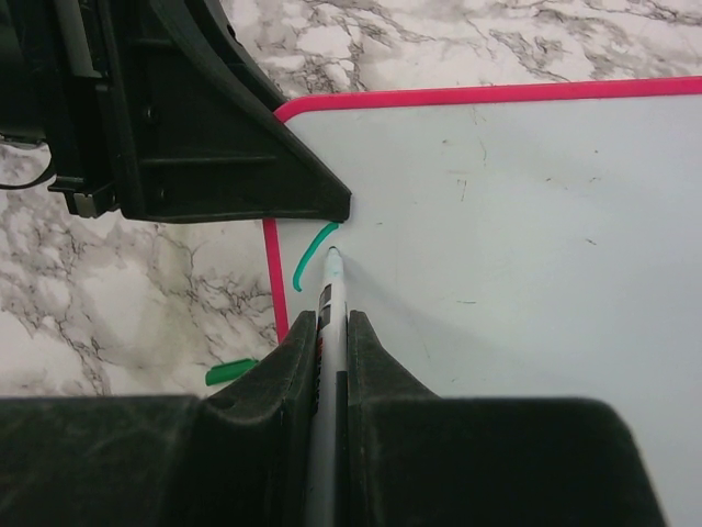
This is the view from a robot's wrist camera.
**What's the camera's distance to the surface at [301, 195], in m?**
Estimated at 0.172 metres.

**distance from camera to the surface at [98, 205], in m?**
About 0.149 metres from the camera.

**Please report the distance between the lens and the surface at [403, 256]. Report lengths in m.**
The depth is 0.192 metres.

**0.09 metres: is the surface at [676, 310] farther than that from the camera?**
yes

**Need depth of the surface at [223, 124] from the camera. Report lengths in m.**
It's roughly 0.157 metres from the lens.

